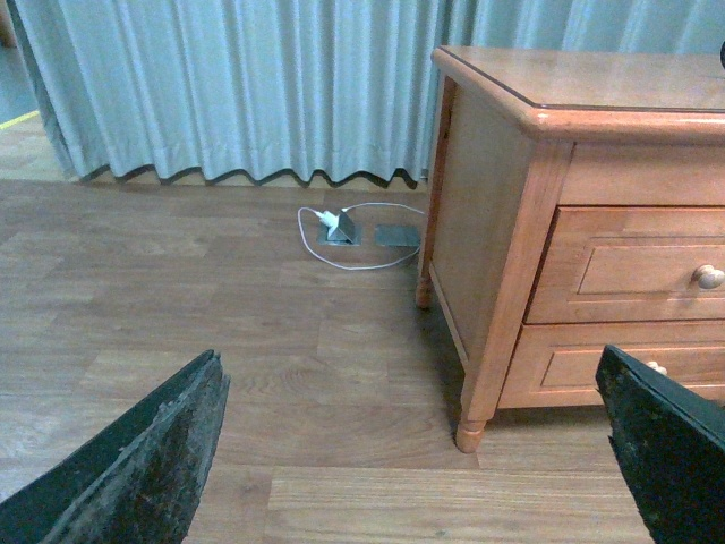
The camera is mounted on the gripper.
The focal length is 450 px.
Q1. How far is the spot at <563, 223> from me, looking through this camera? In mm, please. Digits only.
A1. 445

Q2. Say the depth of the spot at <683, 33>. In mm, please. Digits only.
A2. 1156

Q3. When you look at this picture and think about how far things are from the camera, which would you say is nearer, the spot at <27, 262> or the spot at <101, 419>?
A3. spot at <101, 419>

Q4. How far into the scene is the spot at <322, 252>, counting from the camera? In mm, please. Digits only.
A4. 1176

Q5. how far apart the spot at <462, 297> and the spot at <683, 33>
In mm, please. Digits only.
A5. 1058

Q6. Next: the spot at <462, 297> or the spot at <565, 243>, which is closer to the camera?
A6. spot at <565, 243>

